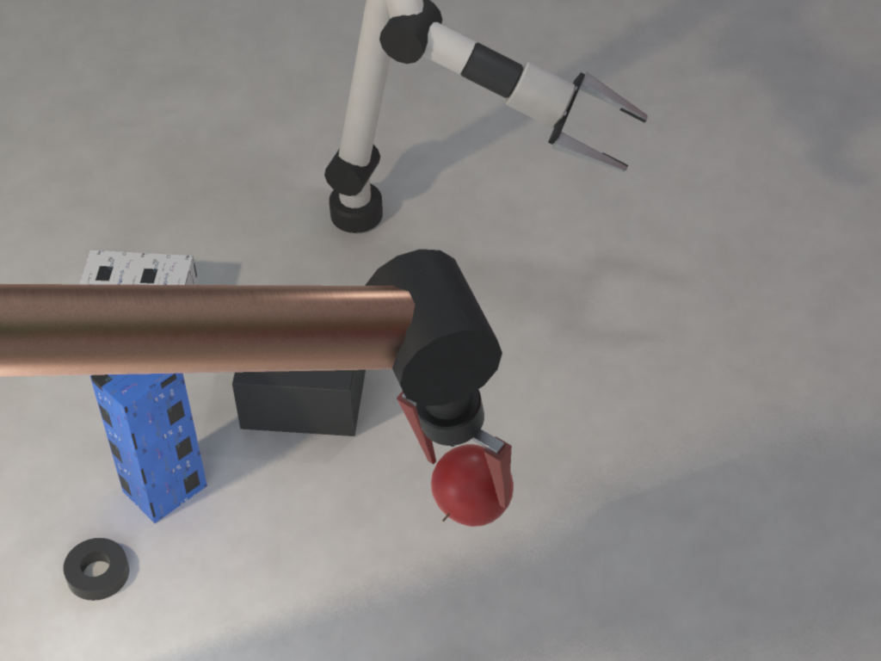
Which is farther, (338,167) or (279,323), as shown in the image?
(338,167)

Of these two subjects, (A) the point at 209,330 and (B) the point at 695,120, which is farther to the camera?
(B) the point at 695,120

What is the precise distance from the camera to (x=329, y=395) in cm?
191.7

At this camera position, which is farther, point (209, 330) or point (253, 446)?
point (253, 446)

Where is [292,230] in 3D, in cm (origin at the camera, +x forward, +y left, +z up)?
(219.4, 19.2, 13.0)

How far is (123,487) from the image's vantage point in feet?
6.279

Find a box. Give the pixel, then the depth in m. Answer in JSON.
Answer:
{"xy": [151, 439], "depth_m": 1.804}

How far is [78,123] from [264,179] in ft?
0.949

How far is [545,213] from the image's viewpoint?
7.226ft

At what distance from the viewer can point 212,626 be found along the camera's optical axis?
1.810 m

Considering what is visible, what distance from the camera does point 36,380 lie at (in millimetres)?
2038

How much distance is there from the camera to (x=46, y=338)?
1293 millimetres

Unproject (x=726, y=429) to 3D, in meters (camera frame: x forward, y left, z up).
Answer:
(1.966, -0.332, -0.114)

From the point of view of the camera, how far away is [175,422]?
1.817 m

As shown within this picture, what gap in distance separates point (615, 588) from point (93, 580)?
22.17 inches

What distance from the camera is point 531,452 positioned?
1951 mm

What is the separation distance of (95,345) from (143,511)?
0.629 meters

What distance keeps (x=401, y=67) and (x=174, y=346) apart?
3.737 ft
